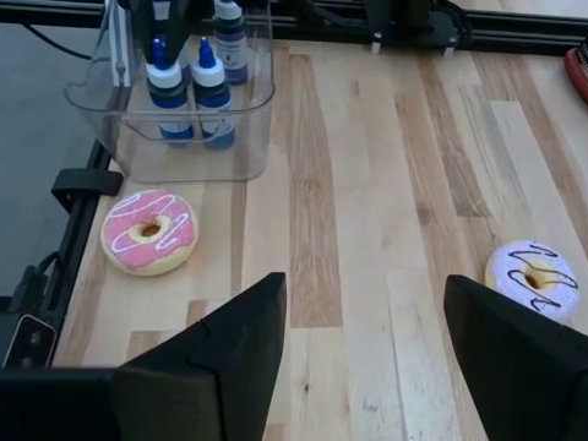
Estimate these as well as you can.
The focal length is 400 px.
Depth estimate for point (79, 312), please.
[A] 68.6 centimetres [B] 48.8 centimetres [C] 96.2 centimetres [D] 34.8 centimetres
D
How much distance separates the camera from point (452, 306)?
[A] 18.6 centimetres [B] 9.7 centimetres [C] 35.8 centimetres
B
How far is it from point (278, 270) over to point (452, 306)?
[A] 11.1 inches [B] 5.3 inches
A
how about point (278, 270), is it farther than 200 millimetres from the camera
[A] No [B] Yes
B
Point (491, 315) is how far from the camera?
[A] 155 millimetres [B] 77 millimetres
B
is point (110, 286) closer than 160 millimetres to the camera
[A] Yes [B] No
B
